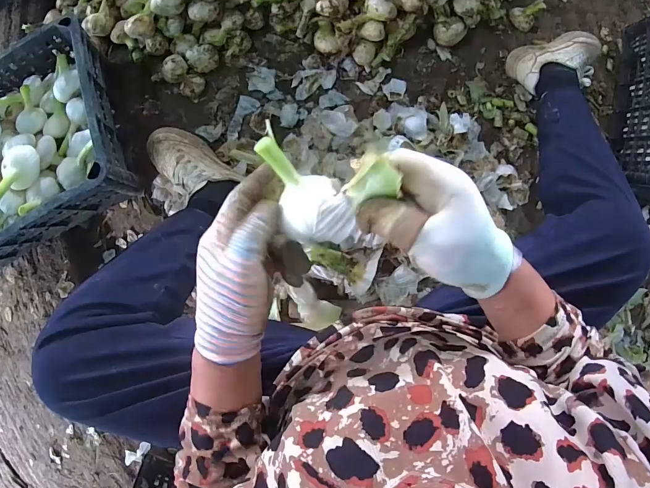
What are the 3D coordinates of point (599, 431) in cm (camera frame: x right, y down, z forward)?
(17.1, 10.9, 16.8)

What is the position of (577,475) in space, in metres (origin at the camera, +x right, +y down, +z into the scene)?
(0.145, 0.126, 0.151)

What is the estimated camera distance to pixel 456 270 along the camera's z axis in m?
0.26

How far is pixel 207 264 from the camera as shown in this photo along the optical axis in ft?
0.93

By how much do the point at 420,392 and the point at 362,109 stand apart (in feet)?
1.77

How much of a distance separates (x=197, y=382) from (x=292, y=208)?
0.17 metres

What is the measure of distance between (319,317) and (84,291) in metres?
0.40

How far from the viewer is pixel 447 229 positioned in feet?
0.82

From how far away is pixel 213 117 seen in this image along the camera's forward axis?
66.6 centimetres

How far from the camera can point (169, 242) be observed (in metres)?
0.49

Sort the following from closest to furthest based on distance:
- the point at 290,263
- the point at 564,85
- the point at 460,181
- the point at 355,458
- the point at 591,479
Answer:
the point at 591,479 → the point at 355,458 → the point at 460,181 → the point at 290,263 → the point at 564,85

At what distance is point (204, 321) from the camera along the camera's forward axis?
291mm

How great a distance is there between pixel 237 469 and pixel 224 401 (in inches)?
2.70

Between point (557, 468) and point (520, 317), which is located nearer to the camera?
point (557, 468)

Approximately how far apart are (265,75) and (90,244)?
479 millimetres

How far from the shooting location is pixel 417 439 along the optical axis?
22.6 cm

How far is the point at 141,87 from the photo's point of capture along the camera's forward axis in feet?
2.06

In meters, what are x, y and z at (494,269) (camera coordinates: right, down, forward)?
(0.125, 0.016, 0.262)

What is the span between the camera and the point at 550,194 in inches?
20.38

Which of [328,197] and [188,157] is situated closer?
[328,197]

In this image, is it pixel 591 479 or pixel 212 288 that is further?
pixel 212 288

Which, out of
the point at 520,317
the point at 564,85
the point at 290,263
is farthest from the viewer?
the point at 564,85

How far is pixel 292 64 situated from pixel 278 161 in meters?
0.49
